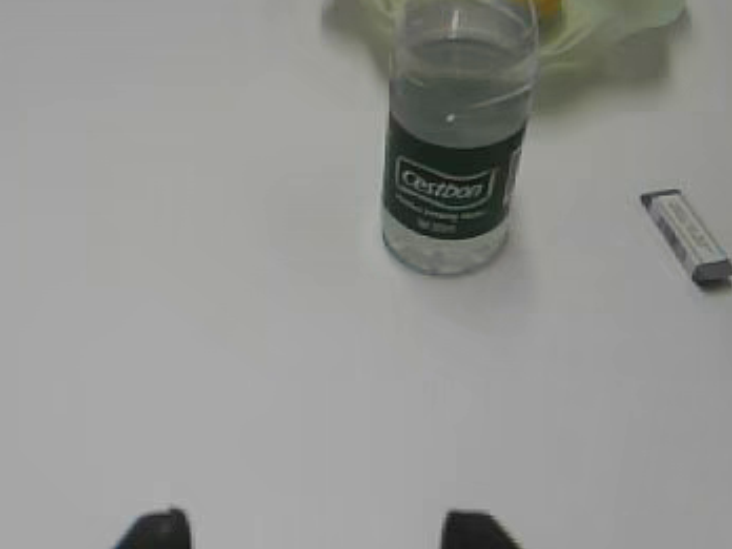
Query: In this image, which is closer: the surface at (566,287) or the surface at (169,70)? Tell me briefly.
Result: The surface at (566,287) is closer.
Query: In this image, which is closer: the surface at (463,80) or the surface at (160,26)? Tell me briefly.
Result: The surface at (463,80) is closer.
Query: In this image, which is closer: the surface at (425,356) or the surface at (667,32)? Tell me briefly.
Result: The surface at (425,356) is closer.
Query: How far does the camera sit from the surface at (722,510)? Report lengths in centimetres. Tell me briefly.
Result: It's about 40.1 cm away.
